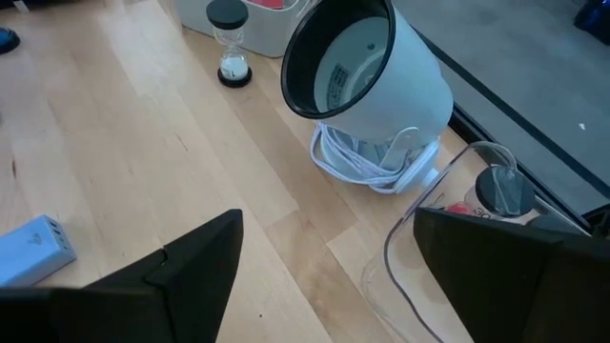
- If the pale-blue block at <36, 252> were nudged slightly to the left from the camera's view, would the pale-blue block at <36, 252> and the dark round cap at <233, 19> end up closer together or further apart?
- Further apart.
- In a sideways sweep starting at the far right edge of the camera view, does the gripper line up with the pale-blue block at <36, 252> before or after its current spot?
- After.
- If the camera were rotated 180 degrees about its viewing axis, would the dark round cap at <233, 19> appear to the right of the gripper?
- Yes.
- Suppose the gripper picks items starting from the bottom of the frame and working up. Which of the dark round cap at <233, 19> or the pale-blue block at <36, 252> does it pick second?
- The dark round cap.
